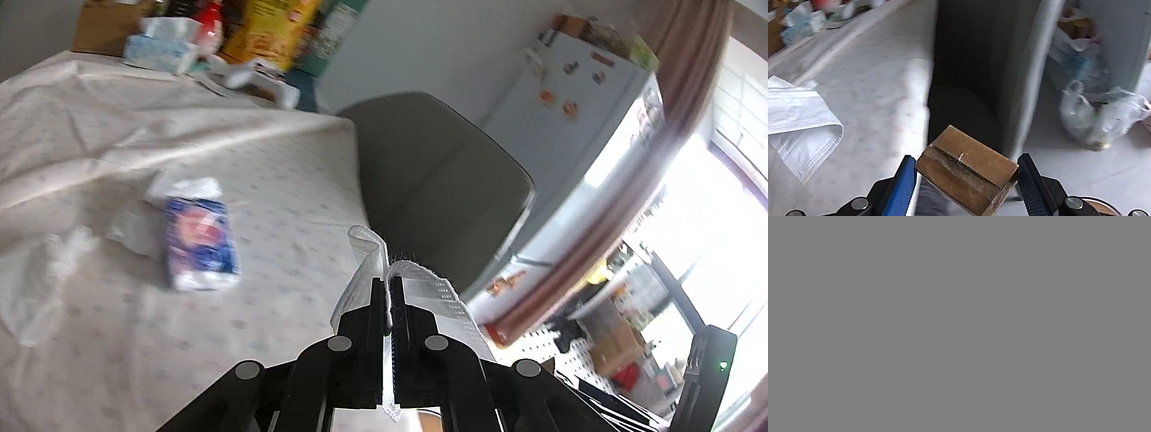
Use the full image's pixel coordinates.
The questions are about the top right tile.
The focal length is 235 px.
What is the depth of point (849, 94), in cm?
32.7
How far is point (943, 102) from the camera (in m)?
0.69
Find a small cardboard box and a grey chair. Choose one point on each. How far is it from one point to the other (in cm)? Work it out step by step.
Small cardboard box: at (967, 174), depth ≈ 10.7 cm
Grey chair: at (996, 26), depth ≈ 49.9 cm
Gap across the image ≈ 20.4 cm
Depth gap = 49.9 − 10.7 = 39.2 cm
Distance = √(gap across the image² + depth gap²) = √(20.4² + 39.2²) = 44.2 cm
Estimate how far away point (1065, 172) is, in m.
0.89
